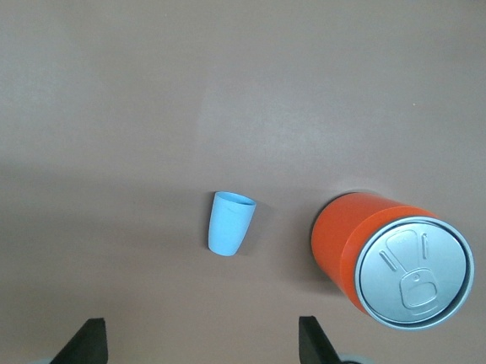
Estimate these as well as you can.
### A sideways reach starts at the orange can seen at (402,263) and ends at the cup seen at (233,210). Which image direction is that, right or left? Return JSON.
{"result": "left"}

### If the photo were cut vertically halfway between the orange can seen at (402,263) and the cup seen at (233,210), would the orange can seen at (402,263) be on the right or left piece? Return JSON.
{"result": "right"}

